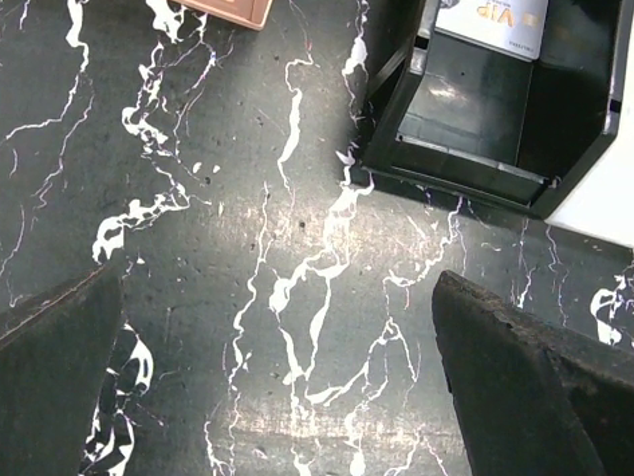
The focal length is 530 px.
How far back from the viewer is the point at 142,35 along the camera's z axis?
313 millimetres

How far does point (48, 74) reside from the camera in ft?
0.98

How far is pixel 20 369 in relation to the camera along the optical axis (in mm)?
90

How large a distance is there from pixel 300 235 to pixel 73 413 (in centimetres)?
21.8

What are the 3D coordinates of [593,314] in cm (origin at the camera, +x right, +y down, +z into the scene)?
(18.1, 5.0, 35.9)

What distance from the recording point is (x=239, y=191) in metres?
0.32

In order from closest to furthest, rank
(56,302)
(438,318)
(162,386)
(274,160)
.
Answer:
(56,302) → (438,318) → (162,386) → (274,160)

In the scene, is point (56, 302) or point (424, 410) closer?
point (56, 302)

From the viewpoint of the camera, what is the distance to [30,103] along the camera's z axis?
29.6 centimetres

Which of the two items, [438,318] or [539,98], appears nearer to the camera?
[438,318]

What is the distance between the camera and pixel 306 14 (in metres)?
0.34

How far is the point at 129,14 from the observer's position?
0.31m

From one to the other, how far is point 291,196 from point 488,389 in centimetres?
22.5

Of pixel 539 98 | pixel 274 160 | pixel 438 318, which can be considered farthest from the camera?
pixel 539 98

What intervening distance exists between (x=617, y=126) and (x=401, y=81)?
0.12 m

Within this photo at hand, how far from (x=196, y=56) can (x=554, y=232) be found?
260mm

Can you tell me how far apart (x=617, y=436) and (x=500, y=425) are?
3.8cm

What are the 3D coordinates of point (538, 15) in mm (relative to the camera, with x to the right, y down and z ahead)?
(152, -154, 364)

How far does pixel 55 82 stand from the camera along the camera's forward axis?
300 millimetres

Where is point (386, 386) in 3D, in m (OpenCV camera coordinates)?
(0.042, 0.090, 0.326)

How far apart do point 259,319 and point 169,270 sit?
0.06m

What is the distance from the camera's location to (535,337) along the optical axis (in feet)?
0.32

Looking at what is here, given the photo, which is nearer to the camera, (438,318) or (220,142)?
(438,318)
